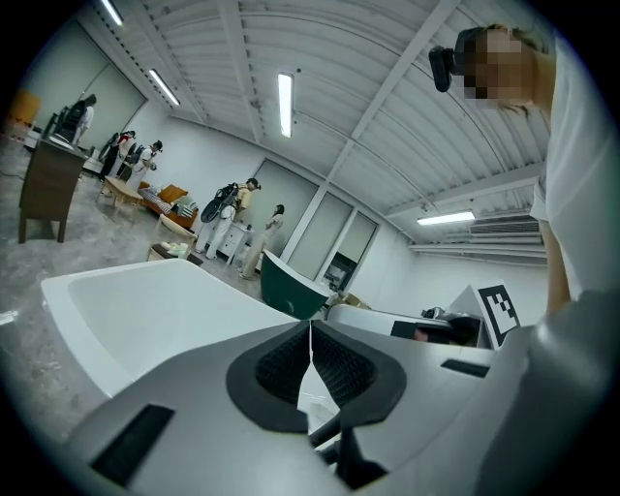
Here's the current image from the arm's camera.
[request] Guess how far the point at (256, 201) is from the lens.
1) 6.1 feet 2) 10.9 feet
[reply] 2
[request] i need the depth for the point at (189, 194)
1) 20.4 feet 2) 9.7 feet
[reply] 2
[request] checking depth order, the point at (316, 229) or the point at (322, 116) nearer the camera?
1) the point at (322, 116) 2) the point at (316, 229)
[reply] 1
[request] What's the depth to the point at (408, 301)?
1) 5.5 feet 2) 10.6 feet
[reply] 2
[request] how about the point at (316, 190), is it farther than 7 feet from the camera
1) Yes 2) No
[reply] 1
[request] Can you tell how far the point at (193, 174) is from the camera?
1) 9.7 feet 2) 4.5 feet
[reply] 1
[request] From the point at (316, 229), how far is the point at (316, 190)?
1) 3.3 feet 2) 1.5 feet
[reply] 1
